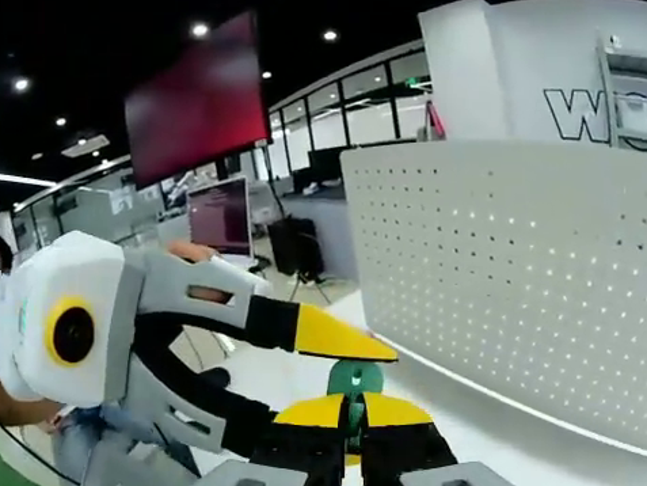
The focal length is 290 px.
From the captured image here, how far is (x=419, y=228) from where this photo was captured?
1.270ft

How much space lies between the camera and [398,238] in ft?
1.42

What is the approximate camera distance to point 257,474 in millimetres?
49

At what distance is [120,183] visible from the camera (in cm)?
474.5

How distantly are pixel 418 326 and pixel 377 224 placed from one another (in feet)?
0.60

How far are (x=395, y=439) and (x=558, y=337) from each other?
0.31 metres

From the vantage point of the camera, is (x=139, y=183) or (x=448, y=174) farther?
(x=139, y=183)

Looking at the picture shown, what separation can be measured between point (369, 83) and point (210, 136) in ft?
12.97

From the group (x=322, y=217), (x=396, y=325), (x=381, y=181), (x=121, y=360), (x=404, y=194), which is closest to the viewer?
(x=121, y=360)

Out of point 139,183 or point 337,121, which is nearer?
point 139,183

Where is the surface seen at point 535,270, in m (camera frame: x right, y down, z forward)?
(0.234, 0.028, 0.255)

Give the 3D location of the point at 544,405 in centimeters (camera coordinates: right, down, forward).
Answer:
(30.6, 22.6, 26.4)

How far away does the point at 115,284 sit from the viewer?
100 mm

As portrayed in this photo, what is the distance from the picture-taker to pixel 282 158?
6109 mm

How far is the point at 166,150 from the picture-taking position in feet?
2.37

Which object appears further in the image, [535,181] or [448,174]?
[448,174]

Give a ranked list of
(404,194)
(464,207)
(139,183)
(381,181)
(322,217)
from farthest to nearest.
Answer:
(322,217) > (139,183) > (381,181) > (404,194) > (464,207)

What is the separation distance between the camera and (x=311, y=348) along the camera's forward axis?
4.50 inches

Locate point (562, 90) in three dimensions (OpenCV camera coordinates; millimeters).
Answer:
(1933, -1349, 1512)

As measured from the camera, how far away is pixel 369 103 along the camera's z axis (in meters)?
3.96

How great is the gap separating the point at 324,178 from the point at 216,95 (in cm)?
232.0

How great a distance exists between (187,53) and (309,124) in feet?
16.35

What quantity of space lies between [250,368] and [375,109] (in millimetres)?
4171
